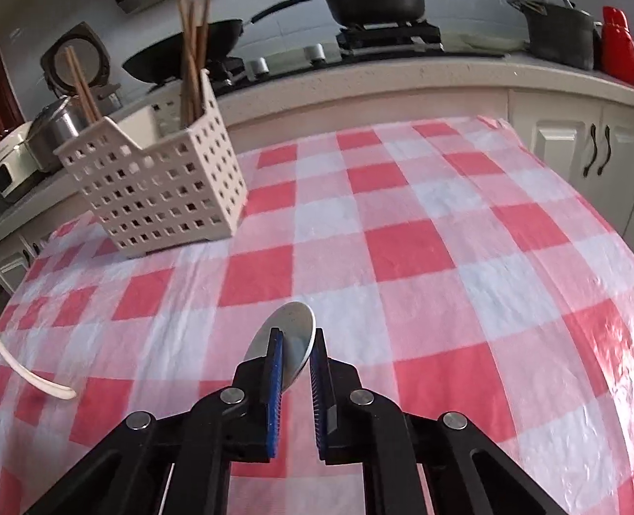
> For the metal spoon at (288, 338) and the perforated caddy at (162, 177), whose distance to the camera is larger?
The perforated caddy
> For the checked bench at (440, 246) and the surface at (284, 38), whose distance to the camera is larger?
The surface at (284, 38)
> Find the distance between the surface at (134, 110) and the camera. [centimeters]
Approximately 25 centimeters
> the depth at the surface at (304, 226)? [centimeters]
Approximately 26 centimeters
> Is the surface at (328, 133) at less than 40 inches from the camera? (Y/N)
Y
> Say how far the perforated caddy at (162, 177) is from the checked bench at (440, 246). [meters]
Approximately 0.23 meters
